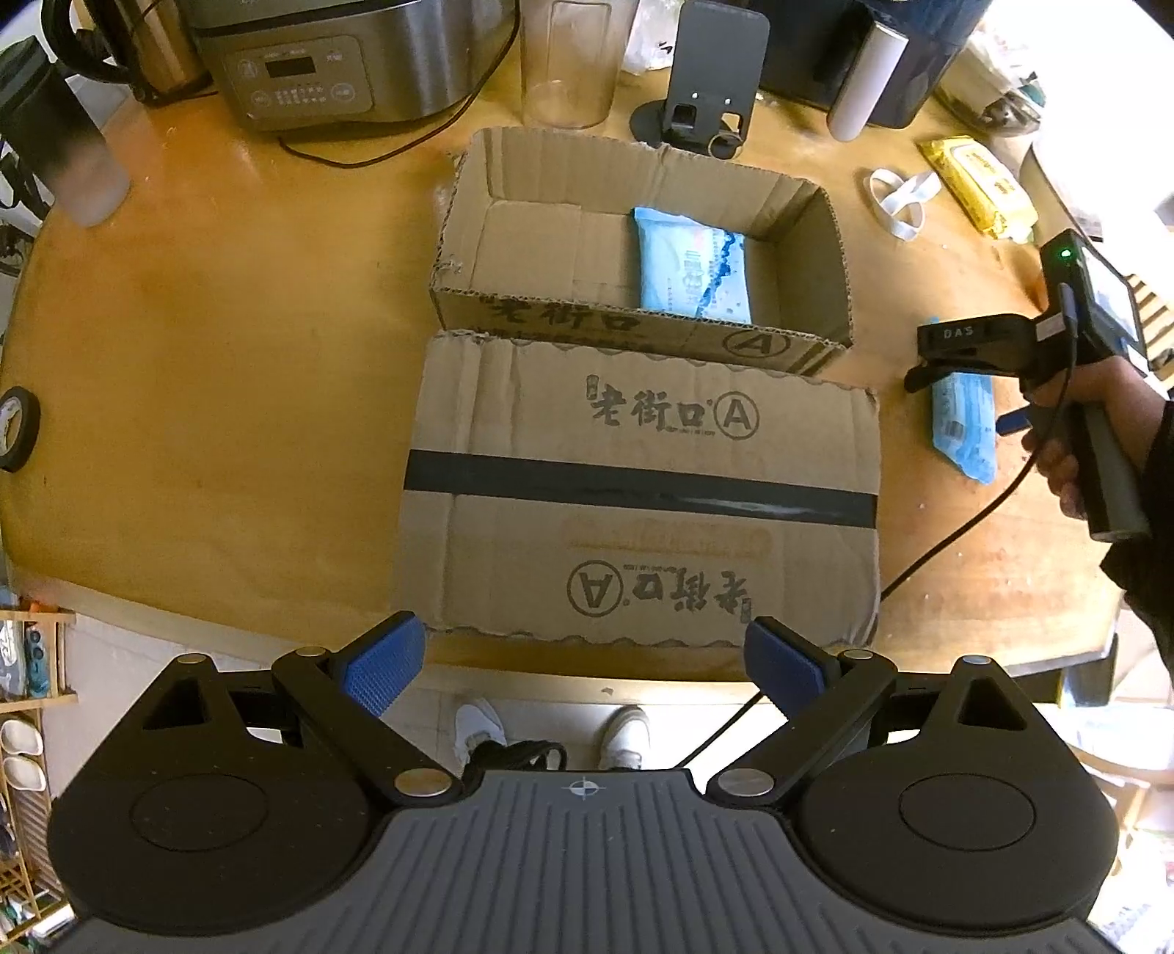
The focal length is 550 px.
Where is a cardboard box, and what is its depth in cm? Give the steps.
Location: (593, 494)
Endpoints: (630, 640), (659, 358)
Span in the image = √((659 − 630)² + (640 − 358)²) = 283 px
Actual span ≈ 12.4 cm
Distance from the camera = focal length × actual span / span in the image = 550 × 12.4 / 283 = 24.1 cm
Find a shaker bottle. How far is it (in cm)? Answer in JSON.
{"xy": [572, 44], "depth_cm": 26.8}
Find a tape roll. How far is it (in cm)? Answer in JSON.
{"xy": [899, 200], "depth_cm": 37.2}
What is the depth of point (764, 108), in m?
0.401
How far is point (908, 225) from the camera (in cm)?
36.8
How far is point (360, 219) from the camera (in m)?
0.334
